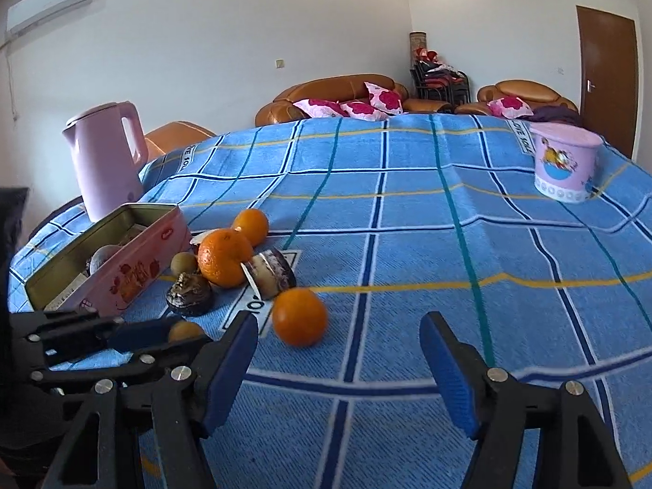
<question>Would the NumPy slice img[:, :img.shape[1] // 2] include the pink cartoon cup?
[1] yes [2] no</question>
<answer>[2]</answer>
<question>To crop the pink cartoon cup out of this picture while leaving the small orange at (298, 311) in, which edge, left or right, should the crop come from?
[1] left [2] right</question>
<answer>[2]</answer>
<question>Suppose a toss meant for the pink kettle hit the small orange at (298, 311) instead. Did it go wide to the right or left of the target, as seen by the camera?
[1] left [2] right</question>
<answer>[2]</answer>
<question>To make the pink kettle as far from the camera as the small orange at (298, 311), which way would the pink kettle need to move, toward the camera or away from the camera?
[1] toward the camera [2] away from the camera</question>
<answer>[1]</answer>
<question>If a grasp were aimed at the exact centre of this view, on which side of the gripper would the pink kettle be, left or right?
[1] right [2] left</question>
<answer>[2]</answer>
<question>Using the usual image convention with the origin at the top-left corner, which has a greater row index: the pink kettle or the small orange at (298, 311)?
[1] the small orange [2] the pink kettle</question>
<answer>[1]</answer>
